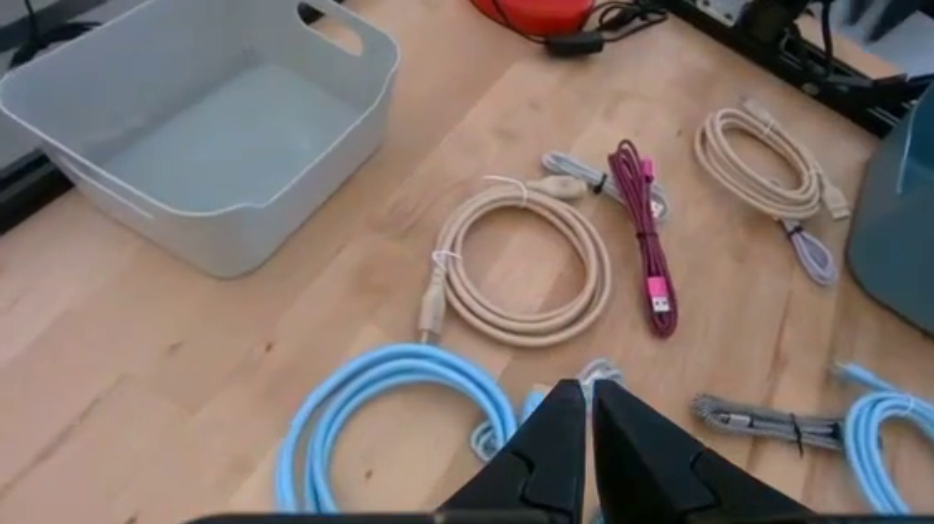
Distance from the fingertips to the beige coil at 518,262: 0.314 meters.
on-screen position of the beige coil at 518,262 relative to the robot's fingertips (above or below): Above.
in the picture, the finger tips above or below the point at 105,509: Above.
